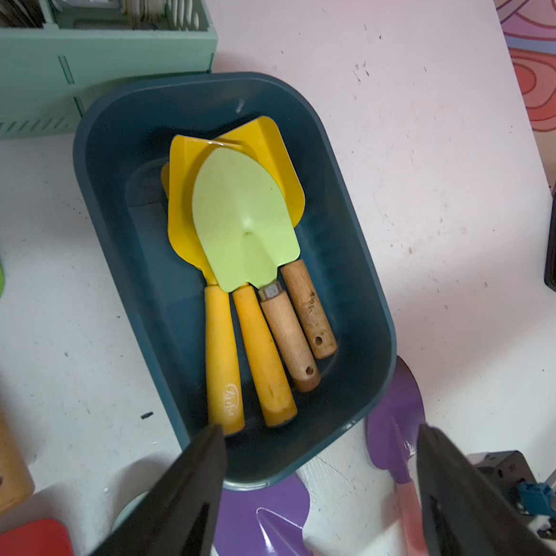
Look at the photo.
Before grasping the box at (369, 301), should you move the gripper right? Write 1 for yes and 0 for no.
1
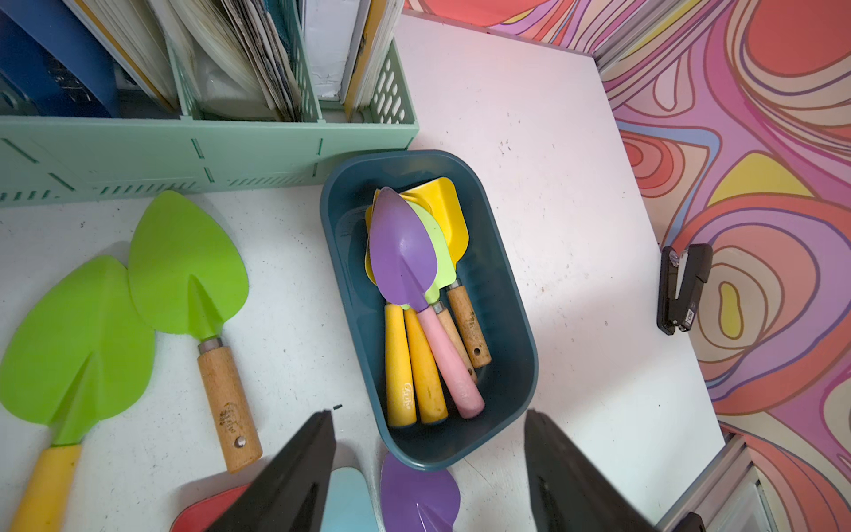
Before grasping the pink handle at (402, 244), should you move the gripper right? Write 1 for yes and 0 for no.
0
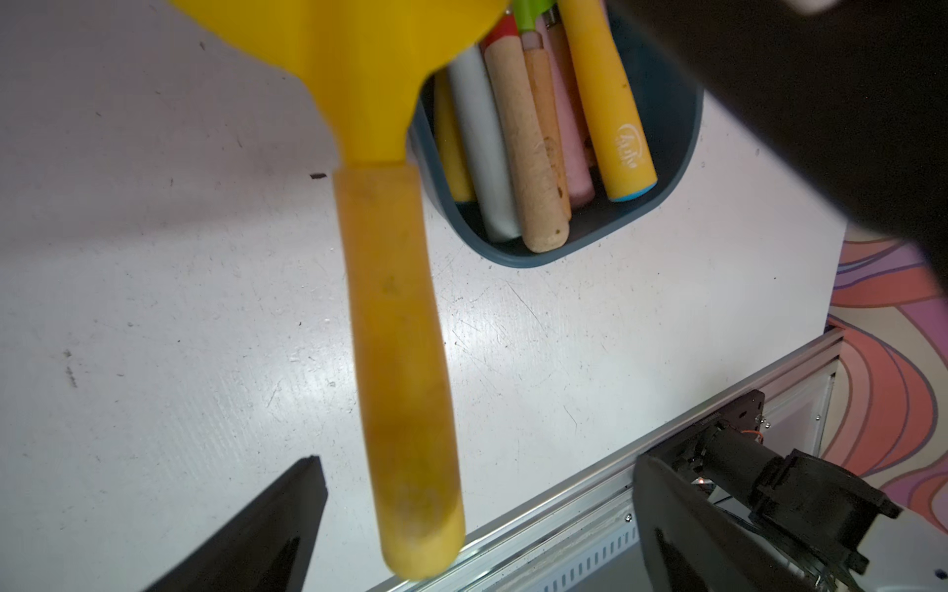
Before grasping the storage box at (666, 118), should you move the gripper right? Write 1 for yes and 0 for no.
1
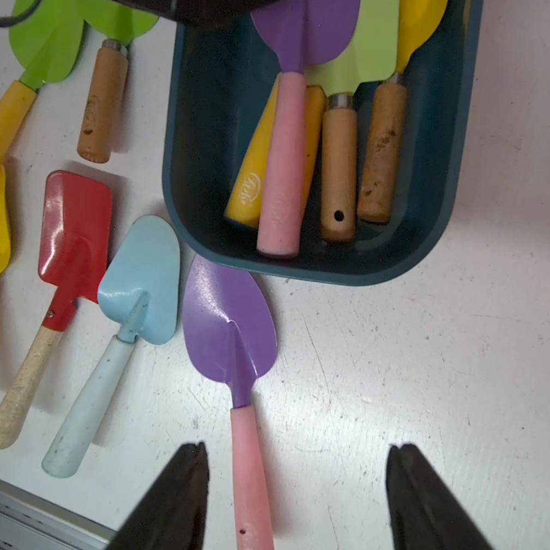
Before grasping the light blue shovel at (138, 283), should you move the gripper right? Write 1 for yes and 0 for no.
0
